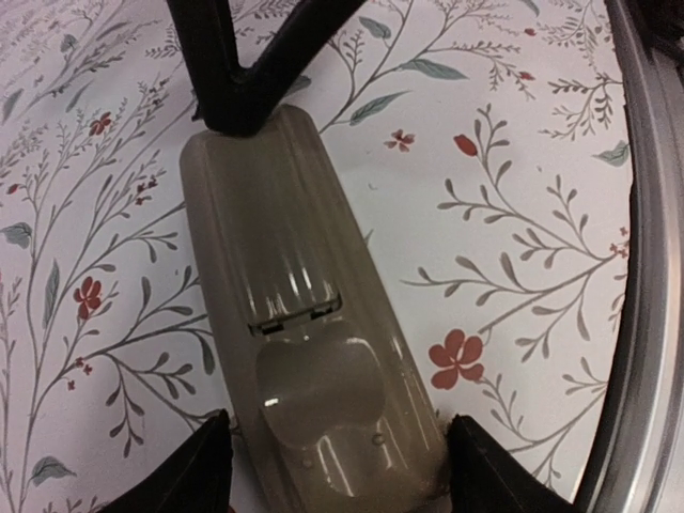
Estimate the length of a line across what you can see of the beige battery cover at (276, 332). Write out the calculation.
Physical size ~ 4.7 cm
Endpoints: (219, 355), (384, 290)
Size in pixels = sqrt((384 - 219)**2 + (355 - 290)**2) = 177 px
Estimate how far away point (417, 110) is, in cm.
13.7
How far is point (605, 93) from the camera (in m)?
0.143
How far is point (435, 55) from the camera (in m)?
0.150
